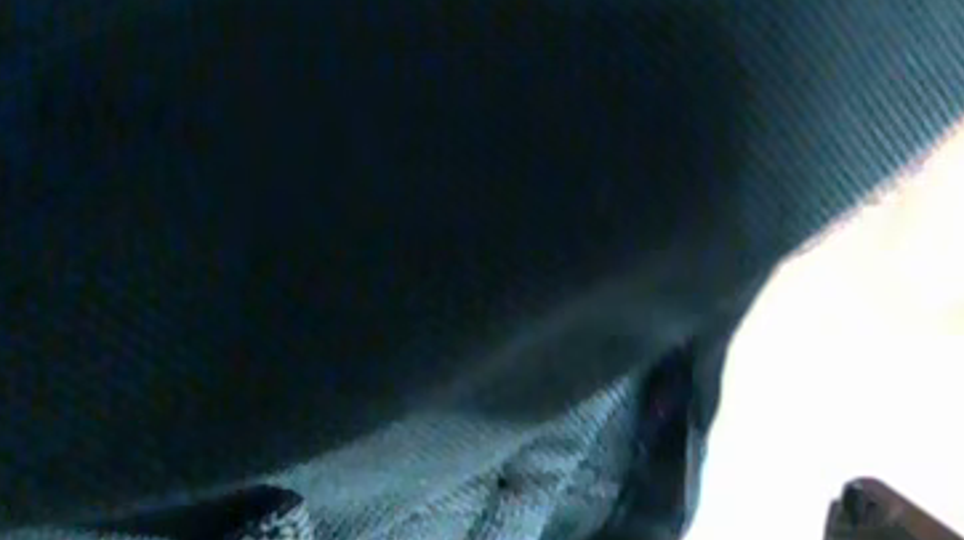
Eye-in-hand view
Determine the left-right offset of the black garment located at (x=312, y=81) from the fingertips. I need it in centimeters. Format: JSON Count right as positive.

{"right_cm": -2.2}

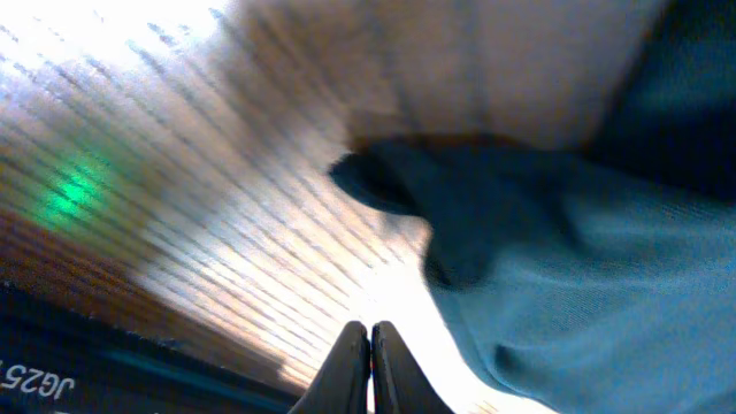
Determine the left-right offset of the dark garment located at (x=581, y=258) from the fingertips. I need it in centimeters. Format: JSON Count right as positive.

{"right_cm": 6.5}

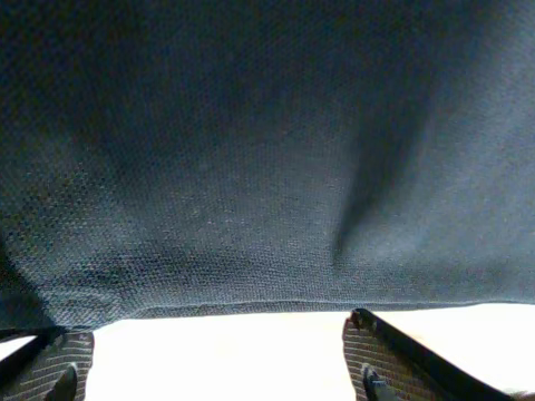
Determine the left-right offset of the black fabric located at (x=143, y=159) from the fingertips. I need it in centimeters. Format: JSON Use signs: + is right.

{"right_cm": -1.3}

